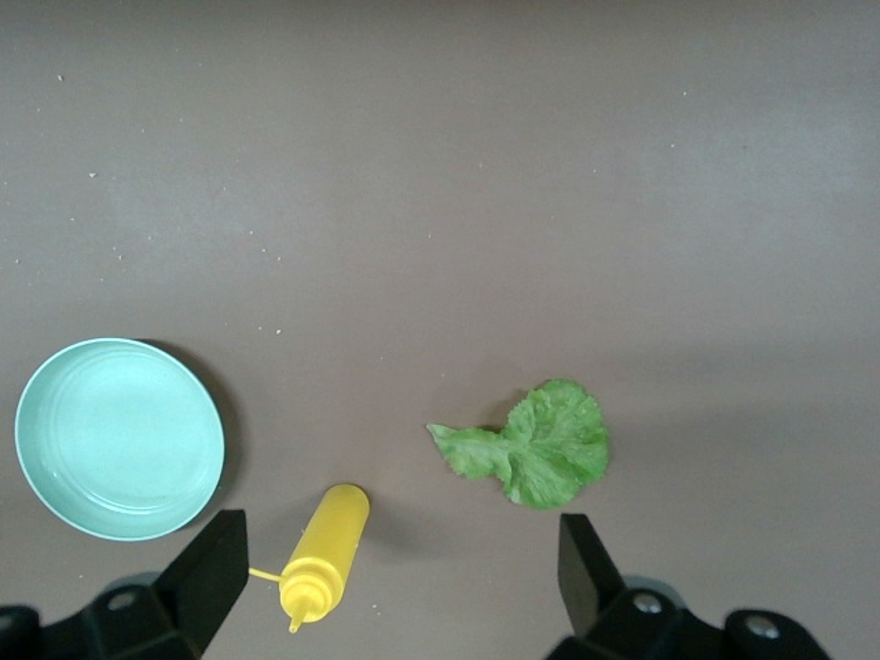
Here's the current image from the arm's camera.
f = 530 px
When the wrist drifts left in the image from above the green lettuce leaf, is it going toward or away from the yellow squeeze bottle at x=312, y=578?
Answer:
Toward
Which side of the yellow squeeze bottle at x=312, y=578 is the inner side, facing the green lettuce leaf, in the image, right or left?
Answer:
Right
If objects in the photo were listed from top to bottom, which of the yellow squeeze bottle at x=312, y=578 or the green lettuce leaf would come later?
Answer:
The yellow squeeze bottle
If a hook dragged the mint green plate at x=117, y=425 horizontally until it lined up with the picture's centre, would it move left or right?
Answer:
Right
